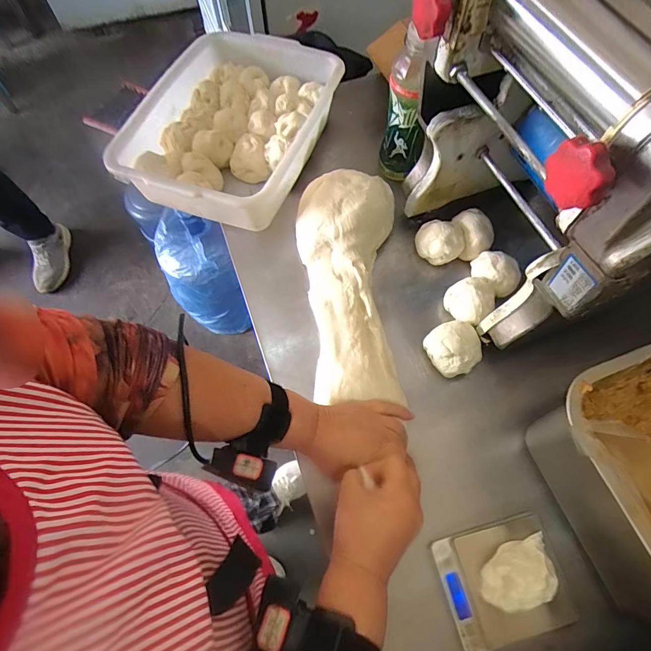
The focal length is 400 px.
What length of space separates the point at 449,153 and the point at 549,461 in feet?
1.304

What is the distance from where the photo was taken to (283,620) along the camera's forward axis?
31.3 cm

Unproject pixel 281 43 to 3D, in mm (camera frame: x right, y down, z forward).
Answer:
(-75, -485, 684)

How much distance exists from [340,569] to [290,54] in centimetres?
76.4

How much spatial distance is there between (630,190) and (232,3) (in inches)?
98.83

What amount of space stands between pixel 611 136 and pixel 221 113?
59.4 cm

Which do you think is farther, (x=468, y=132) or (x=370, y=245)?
(x=370, y=245)

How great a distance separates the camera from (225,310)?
1.277m

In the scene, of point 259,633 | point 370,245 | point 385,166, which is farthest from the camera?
point 385,166

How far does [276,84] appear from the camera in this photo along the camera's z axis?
69.1 cm

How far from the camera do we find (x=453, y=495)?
482 mm

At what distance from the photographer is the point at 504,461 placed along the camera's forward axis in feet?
1.651

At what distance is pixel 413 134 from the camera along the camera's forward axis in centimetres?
59.3

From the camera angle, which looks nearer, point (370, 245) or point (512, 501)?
point (512, 501)

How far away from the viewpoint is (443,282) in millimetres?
578

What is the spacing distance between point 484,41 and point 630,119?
0.208m

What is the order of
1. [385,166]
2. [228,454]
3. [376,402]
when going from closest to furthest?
[228,454], [376,402], [385,166]

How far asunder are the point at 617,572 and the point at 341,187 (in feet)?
1.811

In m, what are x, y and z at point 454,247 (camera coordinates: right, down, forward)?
(0.185, -0.112, 0.571)

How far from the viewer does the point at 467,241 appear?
576mm

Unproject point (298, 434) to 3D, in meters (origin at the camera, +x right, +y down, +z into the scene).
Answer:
(-0.028, 0.115, 0.417)

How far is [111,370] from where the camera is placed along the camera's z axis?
12.03 inches

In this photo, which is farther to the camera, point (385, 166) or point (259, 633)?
point (385, 166)
